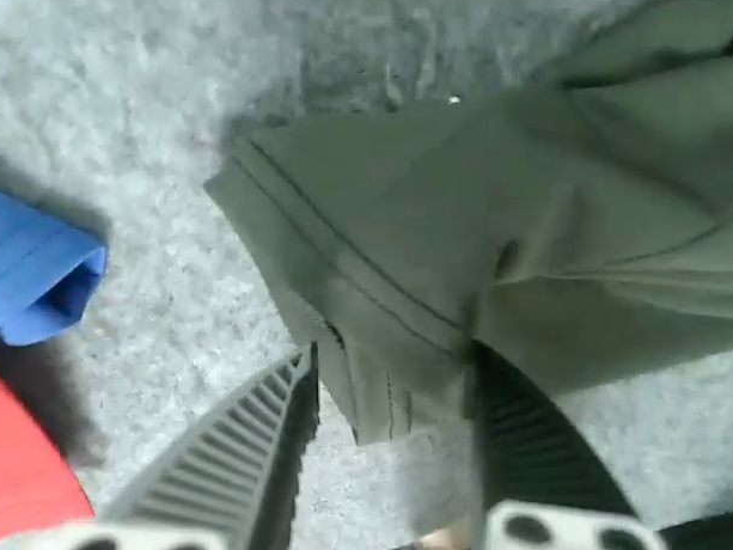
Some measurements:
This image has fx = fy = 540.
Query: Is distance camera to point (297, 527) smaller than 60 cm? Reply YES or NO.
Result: YES
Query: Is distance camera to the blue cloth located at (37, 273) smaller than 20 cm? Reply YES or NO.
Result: YES
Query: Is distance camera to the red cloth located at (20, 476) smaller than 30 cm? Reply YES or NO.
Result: YES
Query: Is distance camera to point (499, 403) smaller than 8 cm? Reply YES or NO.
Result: NO
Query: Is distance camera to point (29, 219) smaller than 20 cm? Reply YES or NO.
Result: YES
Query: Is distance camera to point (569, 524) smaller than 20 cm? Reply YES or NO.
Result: YES
